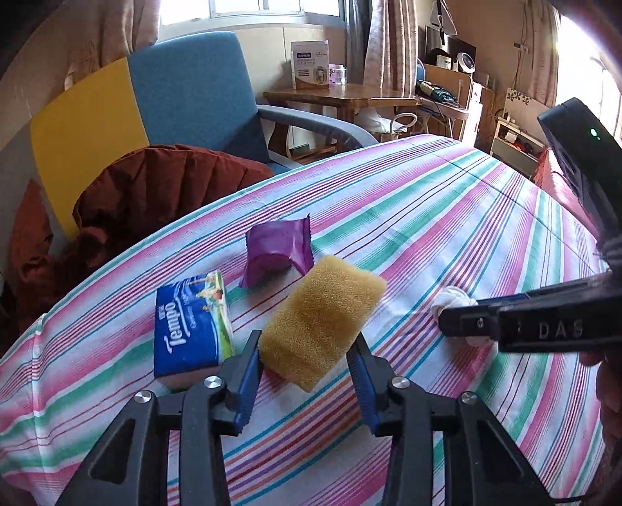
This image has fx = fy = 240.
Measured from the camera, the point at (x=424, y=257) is 199 mm away.
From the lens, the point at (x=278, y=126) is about 1058 mm away.
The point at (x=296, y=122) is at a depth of 607 mm.
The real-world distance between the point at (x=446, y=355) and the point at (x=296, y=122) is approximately 656 mm.
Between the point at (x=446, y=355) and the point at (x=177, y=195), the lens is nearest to the point at (x=446, y=355).
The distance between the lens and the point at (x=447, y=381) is 121 mm.
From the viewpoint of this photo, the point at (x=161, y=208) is 338 mm away.
